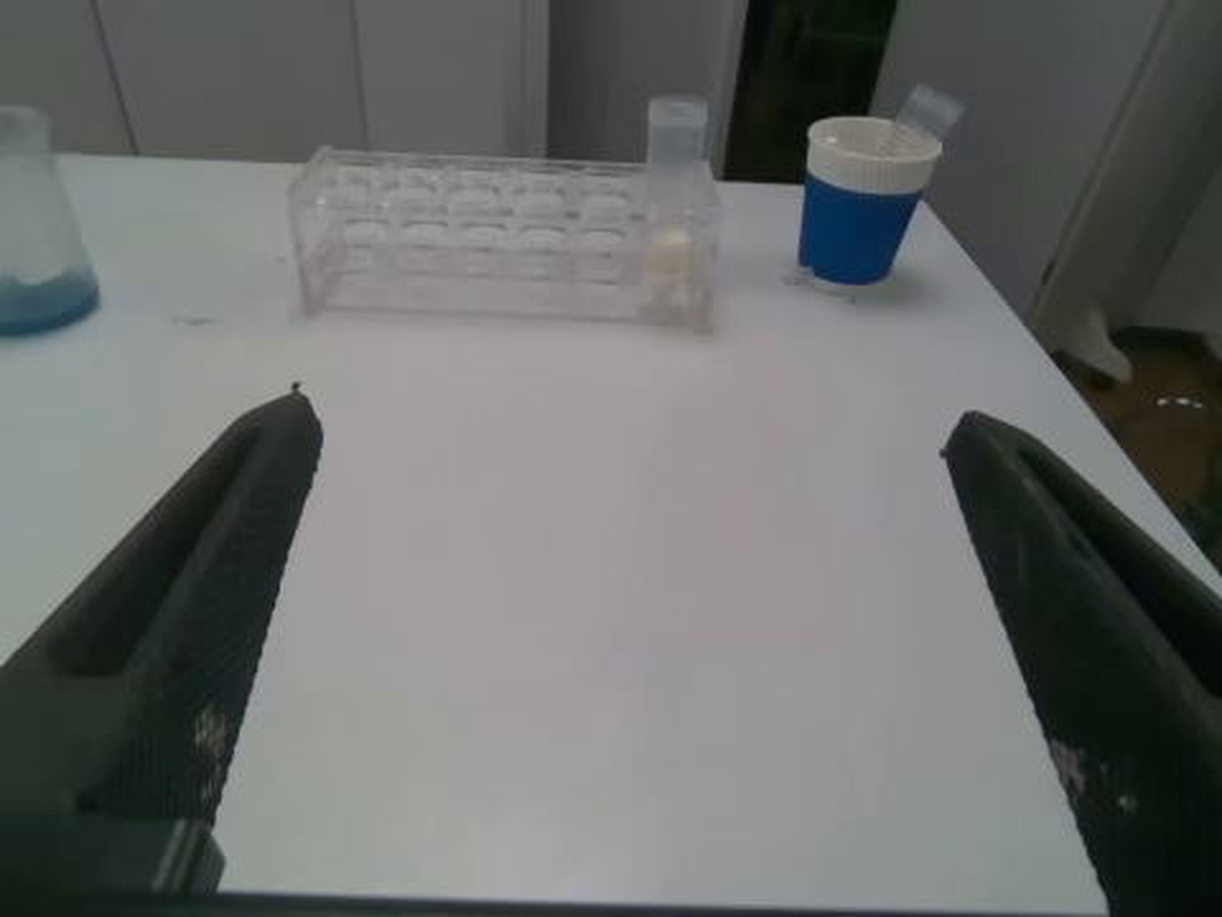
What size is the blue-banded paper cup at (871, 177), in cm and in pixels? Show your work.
Physical span ≈ 10.2 cm
Opposite edges: (863, 283), (876, 118)
Span in pixels = √((876 - 863)² + (283 - 118)²) = 166 px
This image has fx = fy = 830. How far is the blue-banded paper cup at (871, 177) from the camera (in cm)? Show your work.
Distance from the camera = focal length · physical span / span in pixels = 830 · 10.2 / 166 = 51.0 cm
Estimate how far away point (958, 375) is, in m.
0.455
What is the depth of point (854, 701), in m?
0.290
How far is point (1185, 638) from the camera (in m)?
0.083
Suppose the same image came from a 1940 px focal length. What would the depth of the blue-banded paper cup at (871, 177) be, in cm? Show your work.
Distance from the camera = focal length · physical span / span in pixels = 1940 · 10.2 / 166 = 119.2 cm
